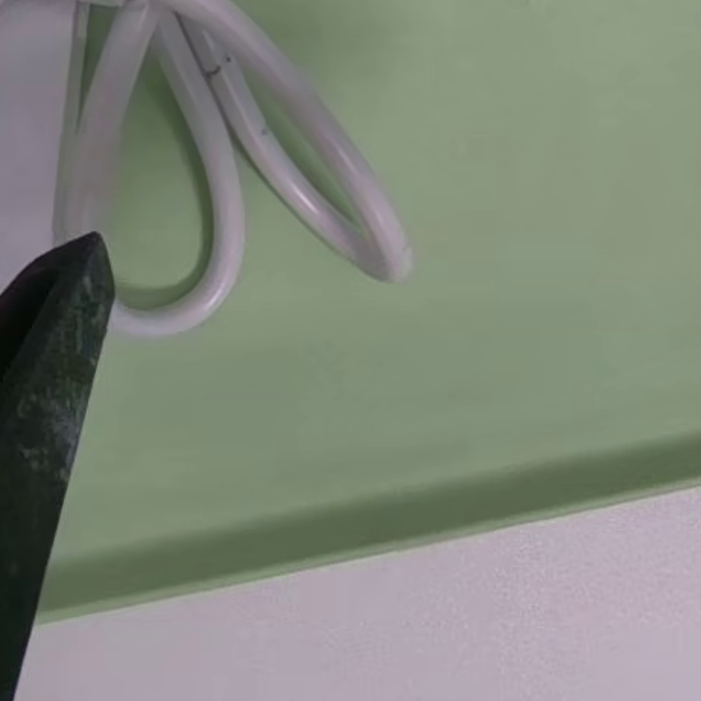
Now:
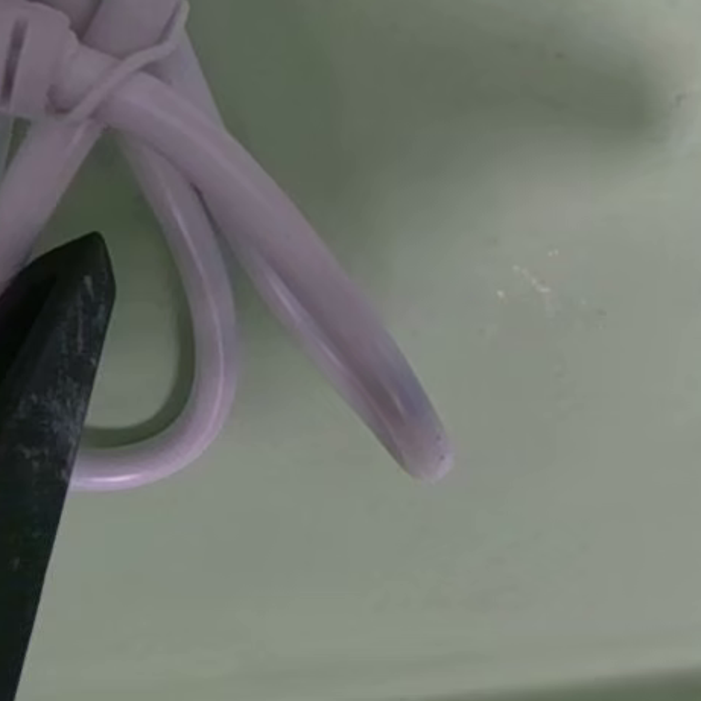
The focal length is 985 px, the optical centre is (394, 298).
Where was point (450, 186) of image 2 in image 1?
[384, 61]
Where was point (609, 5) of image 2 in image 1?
out of view
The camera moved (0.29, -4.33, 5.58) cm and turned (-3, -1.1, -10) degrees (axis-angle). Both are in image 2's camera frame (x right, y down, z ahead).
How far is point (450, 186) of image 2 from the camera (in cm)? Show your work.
Same point in image 1: (384, 61)
Lens distortion: small
Without the rotation = (384, 61) rotated by (3, 1.1, 10) degrees = (449, 9)
Shift in y = 9 - 186 = -177 px
Pixels from centre = 9 - 298 = -289 px
Depth = (focal length · move down - pixels from centre · move ahead) / shift = (985 · (-4.33) - (-289) · 5.58) / (-177) = (-4265.05 - (-1612.62)) / (-177) = -2652.43 / (-177) = 15.0 cm
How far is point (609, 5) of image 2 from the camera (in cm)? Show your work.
Same point in image 1: out of view, so can't triangulate
Depth by eye ≈ 14.5 cm
